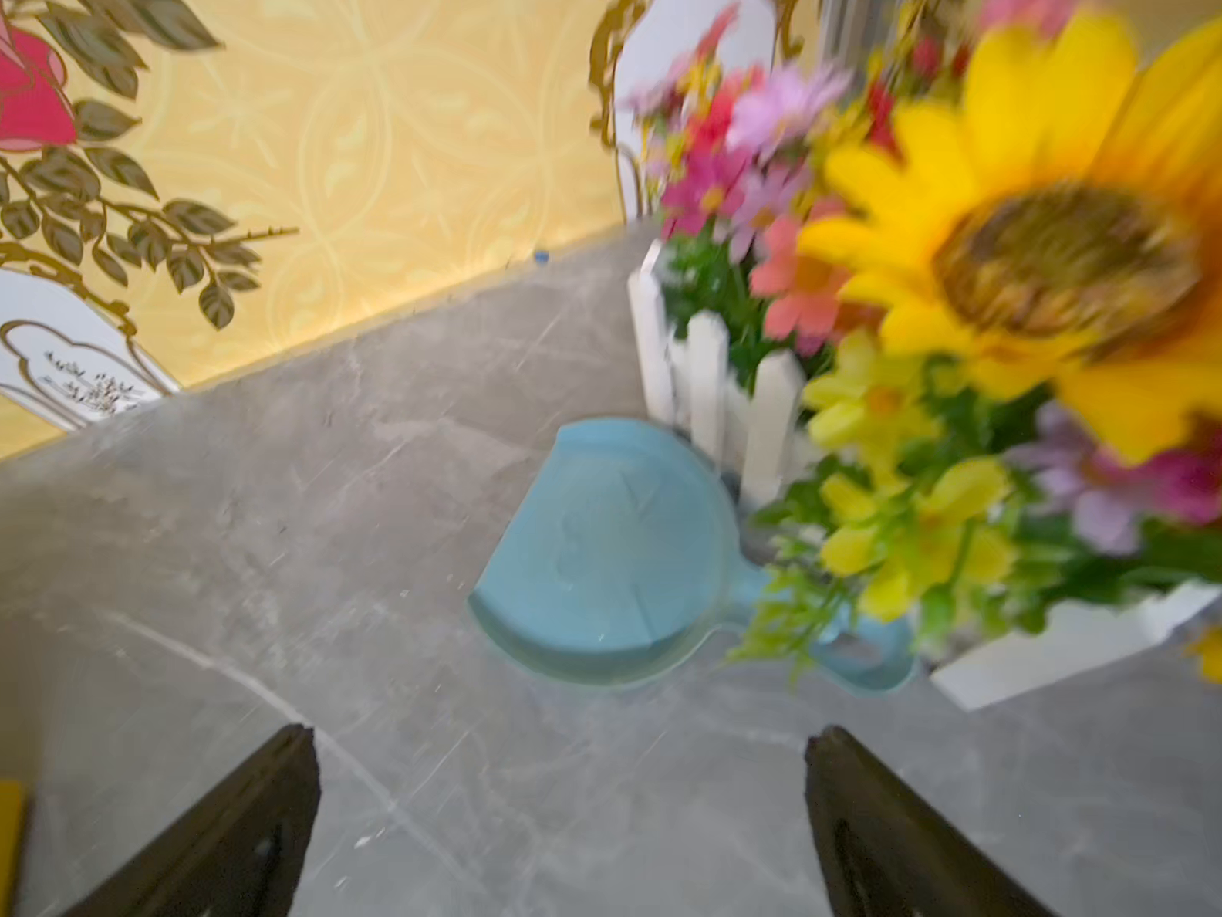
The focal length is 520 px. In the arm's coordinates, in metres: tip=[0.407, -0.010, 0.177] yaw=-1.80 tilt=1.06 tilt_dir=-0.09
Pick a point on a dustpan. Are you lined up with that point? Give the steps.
Dustpan: pixel (604, 553)
Spot straight below the gripper: (636, 795)
Error right in the image ≈ -0.008 m
Error up in the image ≈ 0.111 m
Image right, in the arm's axes = (cos(yaw), sin(yaw)) = (cos(-1.80), sin(-1.80)) = (-0.227, -0.974)
Image up, in the arm's axes = (-sin(yaw), cos(yaw)) = (0.974, -0.227)
Move = error right × image right + error up × image up = -0.008 × (-0.227, -0.974) + 0.111 × (0.974, -0.227) = (0.110, -0.017) m
New position = tip + move = (0.407, -0.010) + (0.110, -0.017) = (0.517, -0.027) m
Length of the move = √(0.110² + (-0.017)²) = 0.111 m
Lined up (within 0.02 m)? 0.111 ≥ 0.02, so no
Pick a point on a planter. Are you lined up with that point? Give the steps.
Planter: pixel (718, 375)
Spot straight below the gripper: (636, 795)
Error right in the image ≈ 0.057 m
Error up in the image ≈ 0.149 m
Image right, in the arm's axes = (cos(yaw), sin(yaw)) = (cos(-1.80), sin(-1.80)) = (-0.227, -0.974)
Image up, in the arm's axes = (-sin(yaw), cos(yaw)) = (0.974, -0.227)
Move = error right × image right + error up × image up = 0.057 × (-0.227, -0.974) + 0.149 × (0.974, -0.227) = (0.132, -0.089) m
New position = tip + move = (0.407, -0.010) + (0.132, -0.089) = (0.539, -0.099) m
Length of the move = √(0.132² + (-0.089)²) = 0.159 m
Lined up (within 0.02 m)? 0.159 ≥ 0.02, so no
